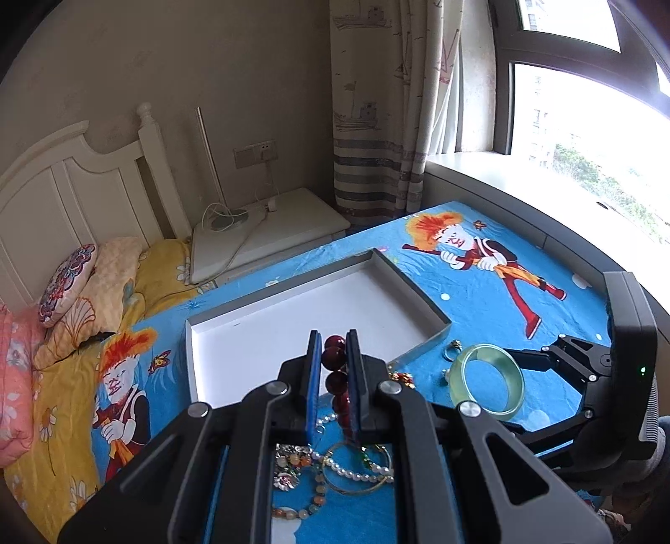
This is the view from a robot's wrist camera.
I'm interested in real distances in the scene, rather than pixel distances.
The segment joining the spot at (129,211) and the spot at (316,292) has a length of 0.91 m.
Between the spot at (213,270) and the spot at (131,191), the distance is 0.52 m.
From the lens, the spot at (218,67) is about 0.65 m away.
